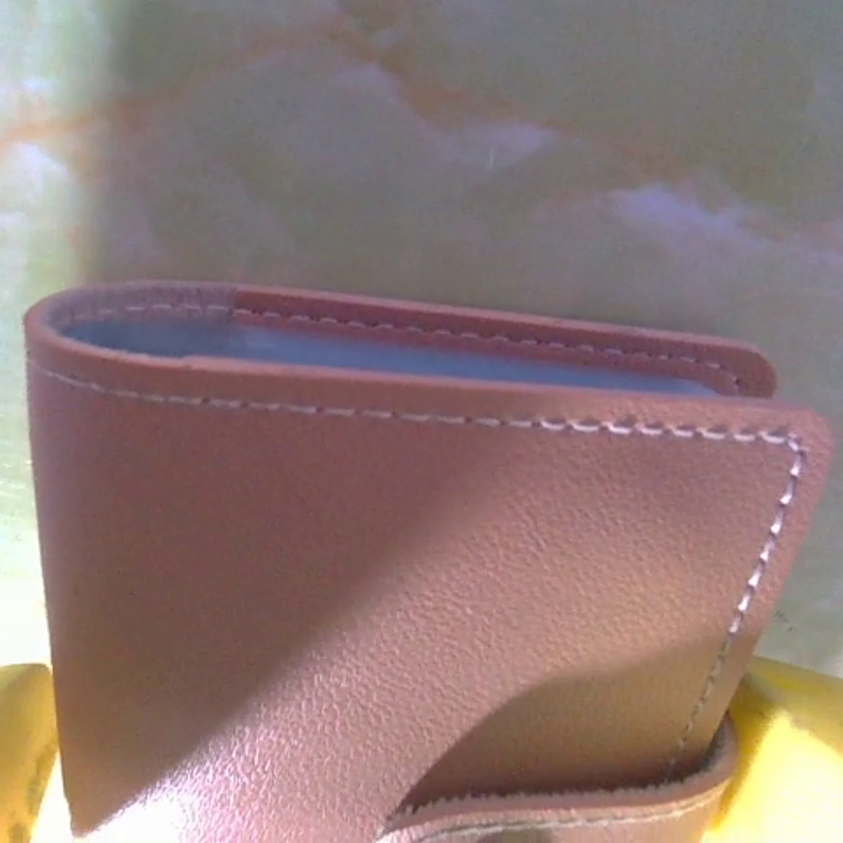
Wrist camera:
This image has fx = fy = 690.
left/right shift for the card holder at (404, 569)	Right 0.3cm.
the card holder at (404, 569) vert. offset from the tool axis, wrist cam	Up 3.6cm.
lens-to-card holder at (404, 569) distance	5.9cm.
